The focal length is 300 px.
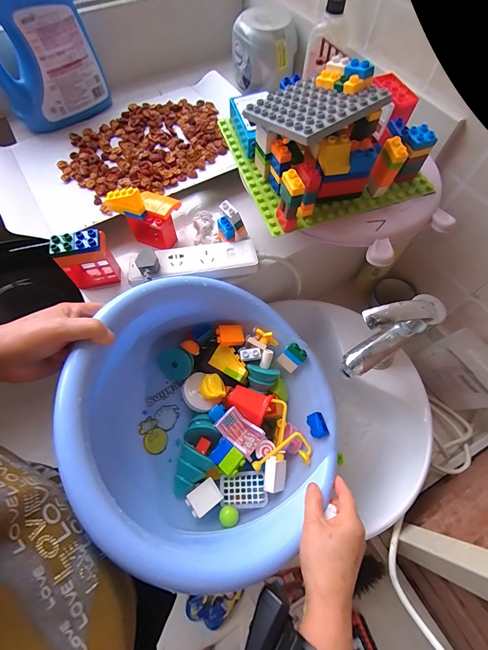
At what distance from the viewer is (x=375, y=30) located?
524 mm

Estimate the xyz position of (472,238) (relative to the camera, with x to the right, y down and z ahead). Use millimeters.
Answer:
(411, -155, 536)

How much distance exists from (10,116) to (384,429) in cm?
100.9

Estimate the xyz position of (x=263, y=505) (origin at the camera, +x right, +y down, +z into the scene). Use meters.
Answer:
(0.027, 0.242, 0.400)

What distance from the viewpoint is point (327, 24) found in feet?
1.721

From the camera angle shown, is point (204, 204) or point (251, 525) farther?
point (204, 204)

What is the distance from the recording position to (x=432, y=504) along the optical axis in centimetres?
48.6

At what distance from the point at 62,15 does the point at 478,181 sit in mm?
771

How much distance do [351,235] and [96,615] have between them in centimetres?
46.5

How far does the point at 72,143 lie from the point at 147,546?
71.4cm

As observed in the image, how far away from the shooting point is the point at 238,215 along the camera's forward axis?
46.6 centimetres

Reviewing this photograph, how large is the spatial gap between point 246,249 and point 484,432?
60.5 centimetres

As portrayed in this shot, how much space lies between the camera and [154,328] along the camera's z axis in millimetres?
446

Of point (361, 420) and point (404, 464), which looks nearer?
point (404, 464)

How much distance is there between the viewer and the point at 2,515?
21.1 centimetres

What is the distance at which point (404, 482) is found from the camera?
46.2 centimetres

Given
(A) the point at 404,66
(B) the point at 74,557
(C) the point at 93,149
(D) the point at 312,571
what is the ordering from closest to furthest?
(B) the point at 74,557
(D) the point at 312,571
(A) the point at 404,66
(C) the point at 93,149

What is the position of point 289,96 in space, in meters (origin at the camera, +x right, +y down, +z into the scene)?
(0.059, -0.291, 0.380)

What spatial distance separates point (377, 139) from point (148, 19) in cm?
70.6

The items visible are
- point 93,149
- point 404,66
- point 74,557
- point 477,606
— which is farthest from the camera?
point 93,149

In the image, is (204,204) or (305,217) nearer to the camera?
(305,217)

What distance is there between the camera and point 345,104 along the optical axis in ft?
1.123

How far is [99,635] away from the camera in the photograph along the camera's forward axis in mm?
212
